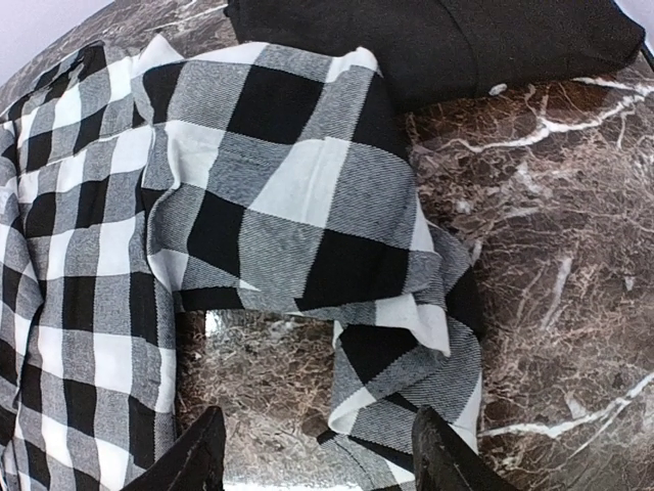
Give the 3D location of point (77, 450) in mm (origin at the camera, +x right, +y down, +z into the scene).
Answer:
(-187, 159, 195)

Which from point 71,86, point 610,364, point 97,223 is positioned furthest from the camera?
point 71,86

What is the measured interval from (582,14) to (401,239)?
0.206 metres

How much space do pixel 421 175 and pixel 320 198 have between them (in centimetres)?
6.8

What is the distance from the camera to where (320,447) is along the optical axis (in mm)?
166

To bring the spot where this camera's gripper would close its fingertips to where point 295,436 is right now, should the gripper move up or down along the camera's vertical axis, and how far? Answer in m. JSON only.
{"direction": "down", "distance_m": 0.050}

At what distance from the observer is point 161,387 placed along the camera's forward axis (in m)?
0.176

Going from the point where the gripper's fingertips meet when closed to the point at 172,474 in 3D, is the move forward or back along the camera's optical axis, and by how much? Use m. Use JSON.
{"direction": "back", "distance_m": 0.035}

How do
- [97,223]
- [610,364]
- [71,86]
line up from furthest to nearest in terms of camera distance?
[71,86] → [97,223] → [610,364]

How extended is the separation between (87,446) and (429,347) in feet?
0.826

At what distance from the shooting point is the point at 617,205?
0.499 ft

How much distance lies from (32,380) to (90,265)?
0.129 metres

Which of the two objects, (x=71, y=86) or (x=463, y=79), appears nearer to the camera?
(x=463, y=79)

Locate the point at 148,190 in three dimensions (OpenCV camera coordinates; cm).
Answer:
(-10.4, -3.4, 19.6)

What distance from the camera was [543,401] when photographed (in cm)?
14.4

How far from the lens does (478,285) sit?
165mm

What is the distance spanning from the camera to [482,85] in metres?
0.162

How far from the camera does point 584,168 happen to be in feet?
0.530

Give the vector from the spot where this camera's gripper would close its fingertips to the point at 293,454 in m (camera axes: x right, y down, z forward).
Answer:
(-0.014, 0.062, 0.074)

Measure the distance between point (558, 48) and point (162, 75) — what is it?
234mm

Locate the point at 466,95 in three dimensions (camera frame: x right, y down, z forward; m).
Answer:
(0.084, -0.085, 0.173)

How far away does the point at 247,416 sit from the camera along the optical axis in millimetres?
178

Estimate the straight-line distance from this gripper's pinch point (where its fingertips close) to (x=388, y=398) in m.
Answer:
0.058

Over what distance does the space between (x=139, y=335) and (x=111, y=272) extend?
0.050 m

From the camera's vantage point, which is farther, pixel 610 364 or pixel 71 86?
pixel 71 86

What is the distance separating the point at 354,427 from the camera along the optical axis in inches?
5.67
